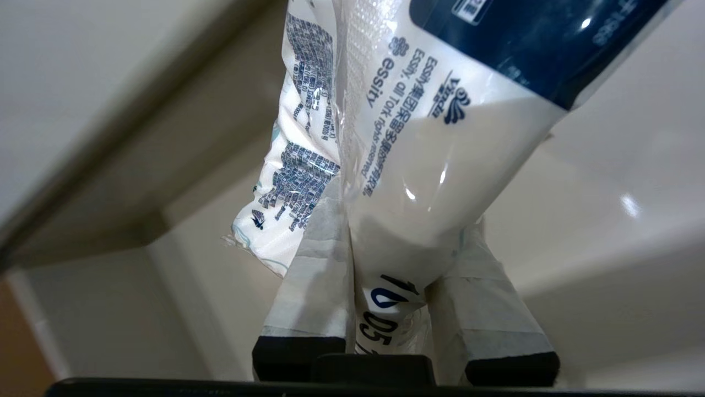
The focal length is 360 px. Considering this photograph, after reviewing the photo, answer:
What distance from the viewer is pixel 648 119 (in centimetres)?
27.8

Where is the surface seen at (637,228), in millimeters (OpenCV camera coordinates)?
(238, 19, 293)

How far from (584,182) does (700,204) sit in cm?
8.1

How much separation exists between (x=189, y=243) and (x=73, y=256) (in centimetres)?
12.3

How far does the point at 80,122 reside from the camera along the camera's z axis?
0.260m

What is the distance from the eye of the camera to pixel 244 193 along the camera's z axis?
1.379ft

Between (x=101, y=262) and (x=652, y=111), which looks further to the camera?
(x=101, y=262)

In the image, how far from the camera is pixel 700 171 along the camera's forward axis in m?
0.272

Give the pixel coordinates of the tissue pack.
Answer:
(429, 166)

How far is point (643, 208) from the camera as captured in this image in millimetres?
289

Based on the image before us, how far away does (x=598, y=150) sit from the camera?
0.293m

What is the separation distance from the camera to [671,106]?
27.1 centimetres

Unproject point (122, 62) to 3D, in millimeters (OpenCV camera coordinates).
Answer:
(-153, -96, 236)

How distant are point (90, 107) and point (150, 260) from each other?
0.281 meters

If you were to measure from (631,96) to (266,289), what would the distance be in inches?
16.17

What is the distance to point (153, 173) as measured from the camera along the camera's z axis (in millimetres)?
337

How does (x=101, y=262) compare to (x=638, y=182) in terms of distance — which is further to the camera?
(x=101, y=262)

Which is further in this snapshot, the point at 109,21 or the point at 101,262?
the point at 101,262
